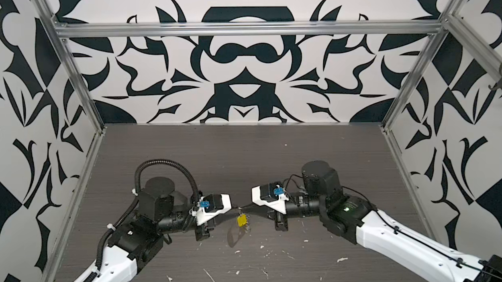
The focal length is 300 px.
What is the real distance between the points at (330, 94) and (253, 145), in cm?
35.9
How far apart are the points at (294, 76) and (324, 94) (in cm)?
15.5
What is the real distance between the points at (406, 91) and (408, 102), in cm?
4.9
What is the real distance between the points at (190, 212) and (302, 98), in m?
0.743
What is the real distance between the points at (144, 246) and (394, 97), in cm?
107.3
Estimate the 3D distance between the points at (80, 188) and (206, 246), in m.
0.530
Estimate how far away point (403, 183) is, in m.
1.071
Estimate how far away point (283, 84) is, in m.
1.126
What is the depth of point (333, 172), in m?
0.592
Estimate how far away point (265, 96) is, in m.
1.169
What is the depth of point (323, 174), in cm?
58.9
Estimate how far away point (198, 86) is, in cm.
114.4
